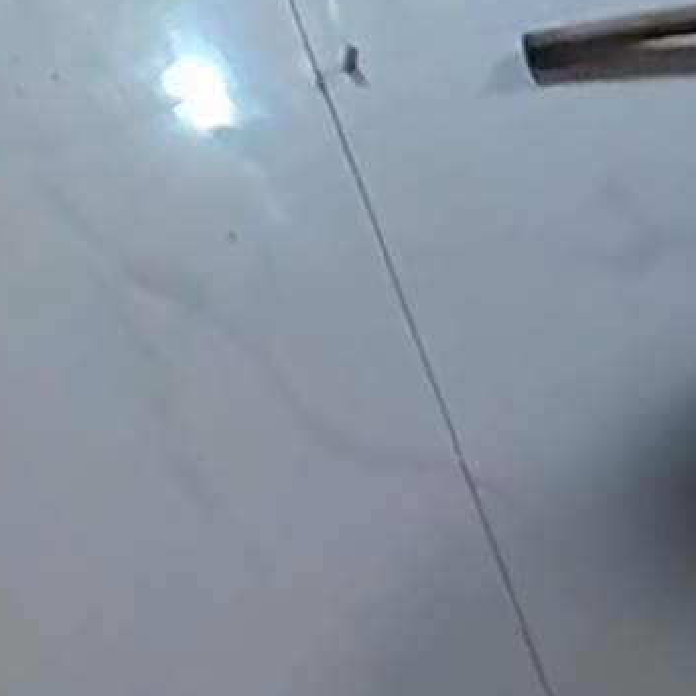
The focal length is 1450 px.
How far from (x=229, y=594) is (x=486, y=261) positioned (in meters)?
0.275

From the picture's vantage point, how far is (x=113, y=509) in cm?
86.0

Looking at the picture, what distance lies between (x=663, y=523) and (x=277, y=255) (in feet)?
1.003

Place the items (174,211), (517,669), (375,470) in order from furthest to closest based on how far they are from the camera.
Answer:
(174,211), (375,470), (517,669)

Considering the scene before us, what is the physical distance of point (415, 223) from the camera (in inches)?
37.92

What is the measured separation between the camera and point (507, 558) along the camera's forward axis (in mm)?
815

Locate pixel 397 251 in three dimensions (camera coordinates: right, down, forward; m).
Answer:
(0.033, -0.064, 0.949)

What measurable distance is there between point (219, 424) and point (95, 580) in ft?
0.376

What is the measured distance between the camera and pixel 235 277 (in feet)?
3.098

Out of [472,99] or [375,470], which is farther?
[472,99]

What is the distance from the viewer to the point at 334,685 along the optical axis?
31.12 inches

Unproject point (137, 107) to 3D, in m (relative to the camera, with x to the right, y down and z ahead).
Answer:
(-0.150, -0.172, 1.034)

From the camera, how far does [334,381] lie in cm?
89.7

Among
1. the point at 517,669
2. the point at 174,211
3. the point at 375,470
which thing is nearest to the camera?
the point at 517,669

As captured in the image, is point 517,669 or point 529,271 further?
point 529,271

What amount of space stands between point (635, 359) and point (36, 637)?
1.246ft

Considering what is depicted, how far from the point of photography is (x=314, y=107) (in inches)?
40.17

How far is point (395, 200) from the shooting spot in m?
0.975

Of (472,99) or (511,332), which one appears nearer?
(511,332)

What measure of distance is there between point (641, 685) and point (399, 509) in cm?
16.7

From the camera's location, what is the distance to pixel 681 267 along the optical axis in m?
0.918

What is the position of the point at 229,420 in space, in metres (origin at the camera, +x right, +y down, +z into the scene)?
(-0.070, 0.043, 0.886)

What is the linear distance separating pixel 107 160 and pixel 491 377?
1.037ft
